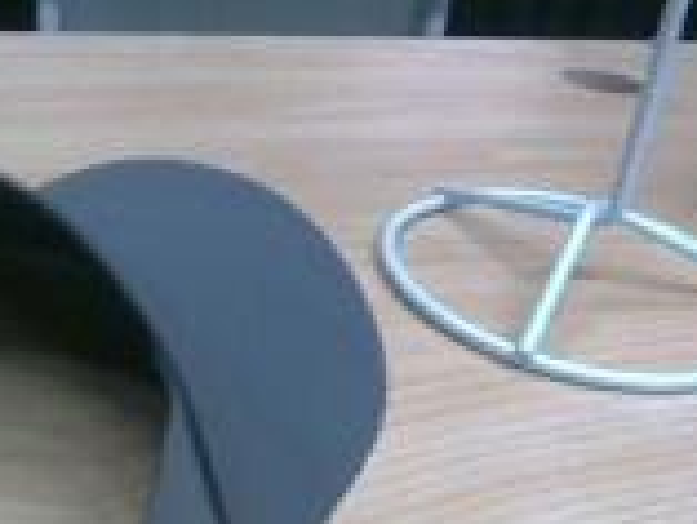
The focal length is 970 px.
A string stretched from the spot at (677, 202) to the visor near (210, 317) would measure 26 centimeters.
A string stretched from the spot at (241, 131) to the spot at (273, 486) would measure 25 centimeters.
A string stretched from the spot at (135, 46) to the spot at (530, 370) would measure 33 centimeters.
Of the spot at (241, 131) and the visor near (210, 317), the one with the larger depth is the spot at (241, 131).
